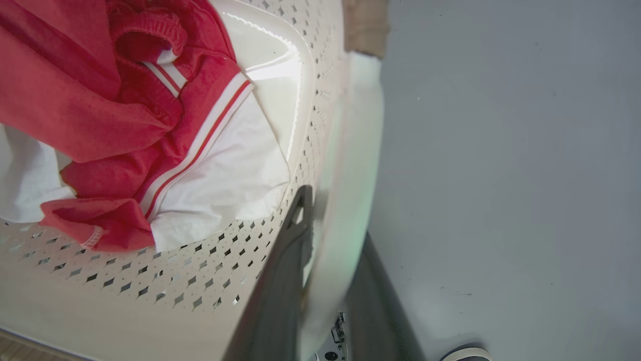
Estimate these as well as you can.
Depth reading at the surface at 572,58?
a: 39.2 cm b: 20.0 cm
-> a
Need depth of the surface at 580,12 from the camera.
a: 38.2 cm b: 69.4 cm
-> a
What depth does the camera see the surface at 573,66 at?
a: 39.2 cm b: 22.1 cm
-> a
